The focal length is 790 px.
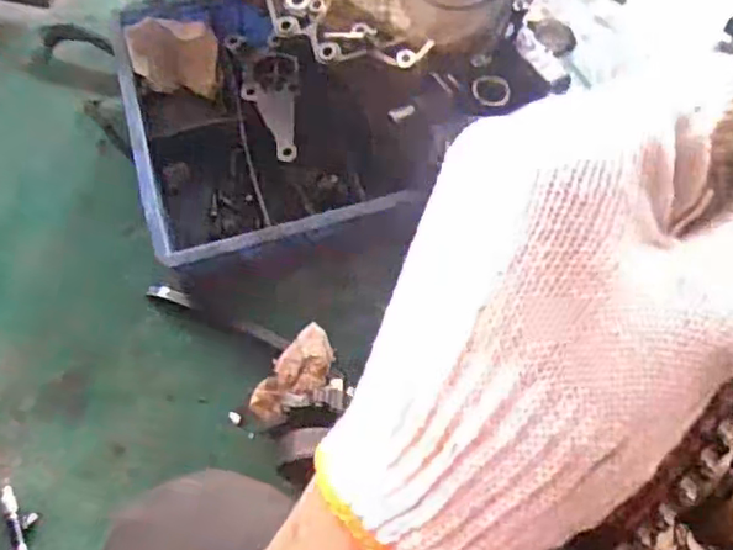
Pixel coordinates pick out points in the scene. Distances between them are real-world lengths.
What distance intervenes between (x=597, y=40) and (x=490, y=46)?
36.0 centimetres

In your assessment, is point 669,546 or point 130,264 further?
point 130,264

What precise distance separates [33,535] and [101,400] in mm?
145

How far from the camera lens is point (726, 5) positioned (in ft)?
3.524

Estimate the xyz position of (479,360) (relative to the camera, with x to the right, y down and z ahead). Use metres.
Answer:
(0.022, 0.017, 0.157)

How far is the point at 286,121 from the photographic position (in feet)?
2.746

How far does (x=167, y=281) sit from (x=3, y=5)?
1.470 ft

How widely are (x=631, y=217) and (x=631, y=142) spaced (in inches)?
0.58

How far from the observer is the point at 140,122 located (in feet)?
2.735

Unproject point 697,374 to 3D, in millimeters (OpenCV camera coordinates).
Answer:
(64, 19, 156)

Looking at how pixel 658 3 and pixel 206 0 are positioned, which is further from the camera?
pixel 658 3

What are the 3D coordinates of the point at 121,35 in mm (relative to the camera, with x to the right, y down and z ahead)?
(-277, -271, 875)

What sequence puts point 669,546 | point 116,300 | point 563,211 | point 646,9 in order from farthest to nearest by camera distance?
point 646,9 → point 116,300 → point 669,546 → point 563,211

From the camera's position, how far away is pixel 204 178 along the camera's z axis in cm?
90.2

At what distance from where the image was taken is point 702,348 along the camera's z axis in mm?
156

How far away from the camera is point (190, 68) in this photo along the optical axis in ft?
3.014

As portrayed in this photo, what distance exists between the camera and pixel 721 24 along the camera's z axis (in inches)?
42.11

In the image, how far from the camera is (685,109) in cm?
16.0

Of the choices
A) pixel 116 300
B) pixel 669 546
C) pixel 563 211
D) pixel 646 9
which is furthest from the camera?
pixel 646 9

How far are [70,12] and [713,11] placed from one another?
0.864 meters

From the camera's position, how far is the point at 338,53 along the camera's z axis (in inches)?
30.69

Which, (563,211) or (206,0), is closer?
(563,211)

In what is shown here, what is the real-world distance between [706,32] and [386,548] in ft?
3.523
